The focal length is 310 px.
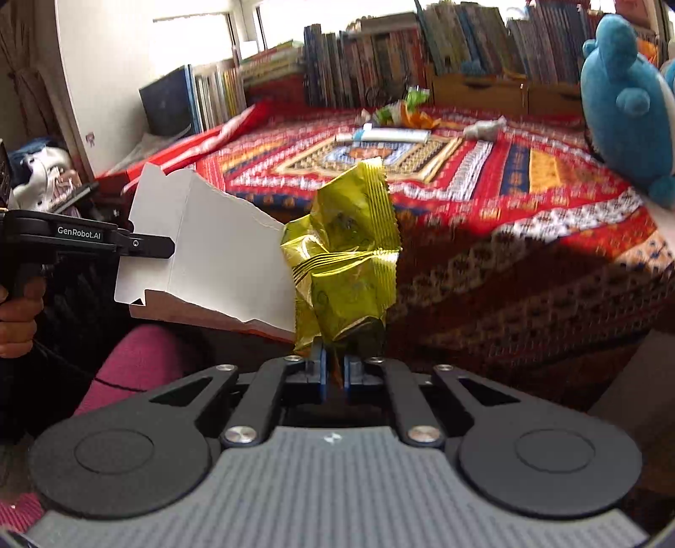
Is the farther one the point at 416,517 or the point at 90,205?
the point at 90,205

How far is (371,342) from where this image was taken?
12.1 centimetres

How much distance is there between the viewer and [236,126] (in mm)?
704

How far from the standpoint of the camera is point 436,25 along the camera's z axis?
0.609m

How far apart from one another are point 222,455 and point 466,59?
2.943ft

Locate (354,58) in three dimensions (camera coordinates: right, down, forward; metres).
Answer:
(0.058, -0.593, 0.744)

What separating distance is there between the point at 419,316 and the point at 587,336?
0.167 m

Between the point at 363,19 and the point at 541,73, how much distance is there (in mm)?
500

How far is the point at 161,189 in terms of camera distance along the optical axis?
0.238 metres

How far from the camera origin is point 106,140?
26.46 inches

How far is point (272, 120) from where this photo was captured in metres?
0.854

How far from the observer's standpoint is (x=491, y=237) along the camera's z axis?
21.6 centimetres

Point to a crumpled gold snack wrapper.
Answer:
[346,261]

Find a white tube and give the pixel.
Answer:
(388, 136)

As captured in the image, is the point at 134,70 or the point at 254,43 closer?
the point at 134,70

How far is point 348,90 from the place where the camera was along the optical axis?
0.808 m

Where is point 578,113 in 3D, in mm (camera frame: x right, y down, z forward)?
(570, -362, 499)

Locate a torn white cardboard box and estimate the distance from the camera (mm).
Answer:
(211,249), 255 mm

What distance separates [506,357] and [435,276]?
4.53 inches

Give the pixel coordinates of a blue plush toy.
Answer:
(625, 110)

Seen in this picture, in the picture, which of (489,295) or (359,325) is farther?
(489,295)
